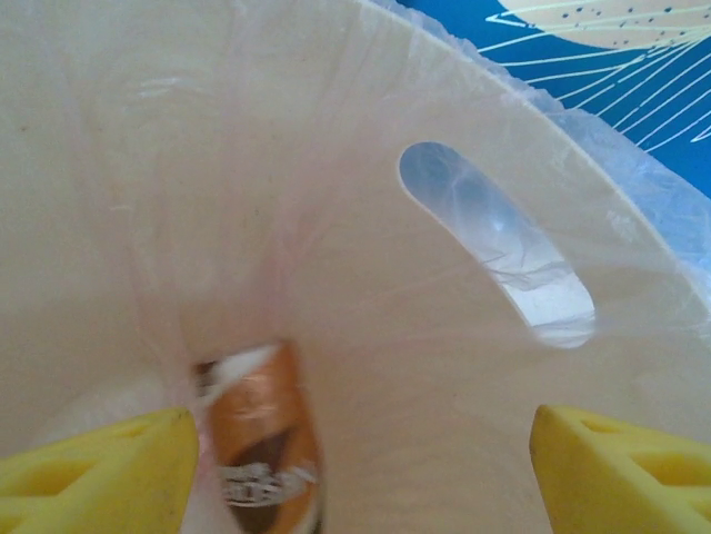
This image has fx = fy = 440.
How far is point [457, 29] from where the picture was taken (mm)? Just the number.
217
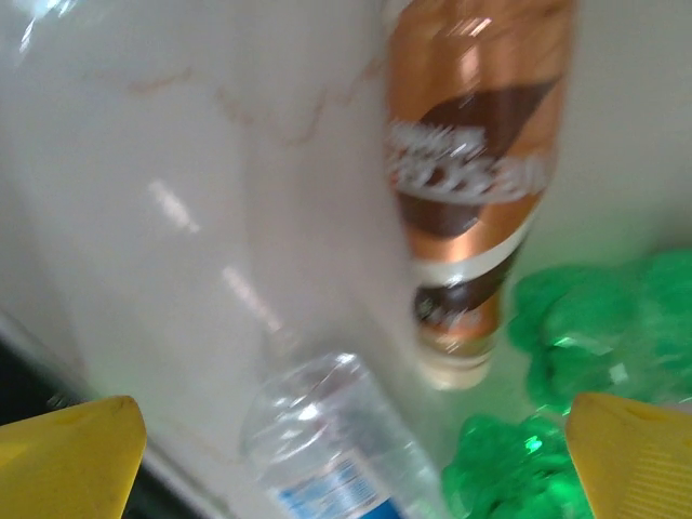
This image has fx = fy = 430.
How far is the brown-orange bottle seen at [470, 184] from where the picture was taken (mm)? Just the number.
125
